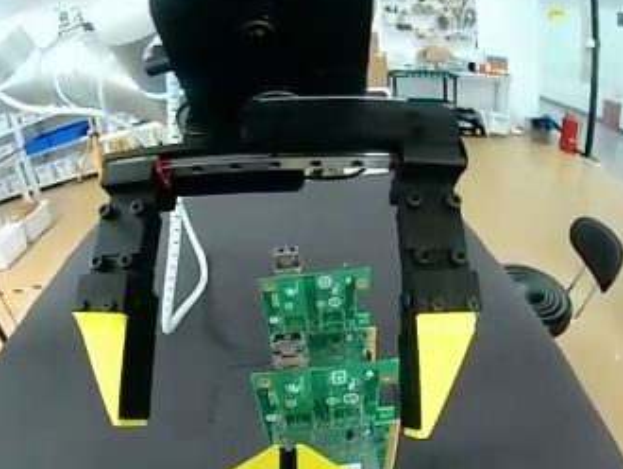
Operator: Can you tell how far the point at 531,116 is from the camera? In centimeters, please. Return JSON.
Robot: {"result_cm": 400}
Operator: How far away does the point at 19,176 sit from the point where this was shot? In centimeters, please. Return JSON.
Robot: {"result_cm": 337}
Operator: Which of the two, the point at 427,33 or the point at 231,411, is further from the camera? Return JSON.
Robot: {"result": "point at 427,33"}
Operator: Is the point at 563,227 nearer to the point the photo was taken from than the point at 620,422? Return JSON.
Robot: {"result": false}
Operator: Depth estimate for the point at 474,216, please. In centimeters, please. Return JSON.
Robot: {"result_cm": 222}
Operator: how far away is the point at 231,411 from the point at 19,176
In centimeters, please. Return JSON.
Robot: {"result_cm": 435}
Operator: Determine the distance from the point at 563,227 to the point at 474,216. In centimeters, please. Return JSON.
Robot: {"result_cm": 57}
